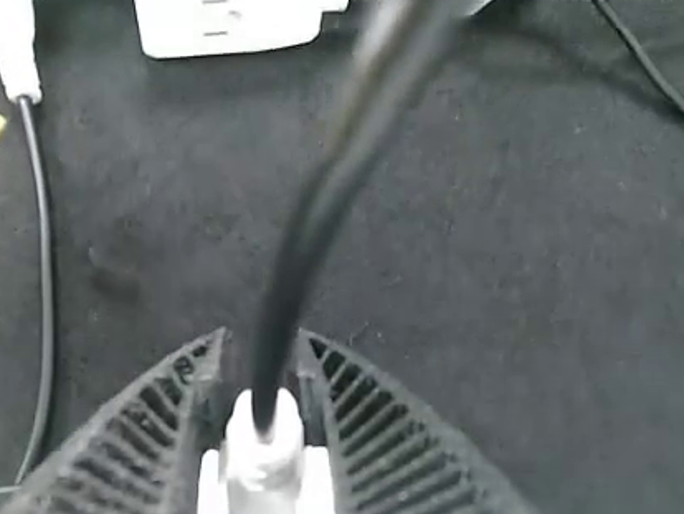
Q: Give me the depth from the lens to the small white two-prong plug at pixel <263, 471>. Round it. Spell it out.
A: Eleven centimetres
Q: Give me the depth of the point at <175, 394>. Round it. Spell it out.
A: Eleven centimetres
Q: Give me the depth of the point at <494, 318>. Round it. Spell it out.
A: Nineteen centimetres
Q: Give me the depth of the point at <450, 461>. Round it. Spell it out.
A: Nine centimetres
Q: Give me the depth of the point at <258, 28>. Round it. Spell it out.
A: Twenty centimetres
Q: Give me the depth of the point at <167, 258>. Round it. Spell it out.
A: Eighteen centimetres
